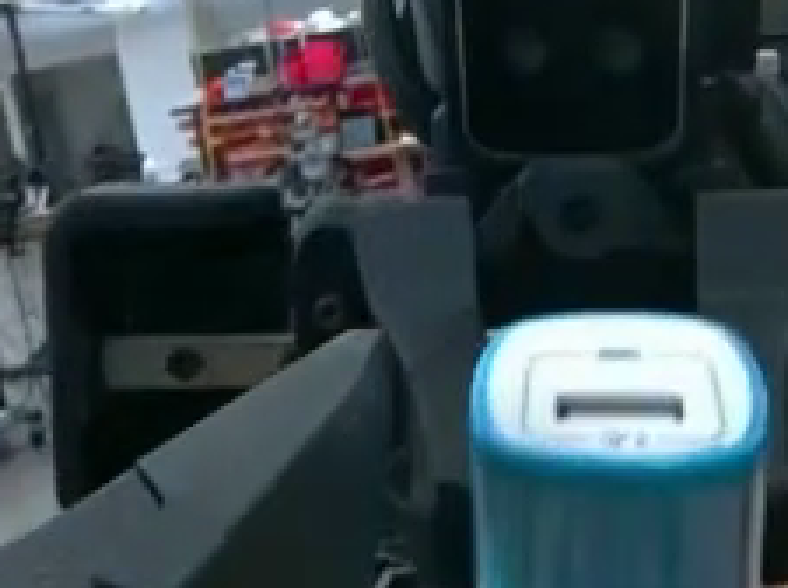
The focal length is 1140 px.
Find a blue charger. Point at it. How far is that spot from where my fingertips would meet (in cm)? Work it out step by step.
Where the fingertips would meet: pixel (644, 370), depth ≈ 11.0 cm
Blue charger: pixel (618, 428), depth ≈ 10.4 cm
Ahead = object depth - fingertip depth = 10.4 - 11.0 = -0.6 cm
Right of the fingertips ≈ -0.3 cm
Down from the fingertips ≈ 0.4 cm
Distance = √(ahead² + right² + down²) = √((-0.6)² + (-0.3)² + 0.4²) = 0.8 cm
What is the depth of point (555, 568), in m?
0.104
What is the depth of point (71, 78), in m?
4.725
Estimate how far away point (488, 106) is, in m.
0.215
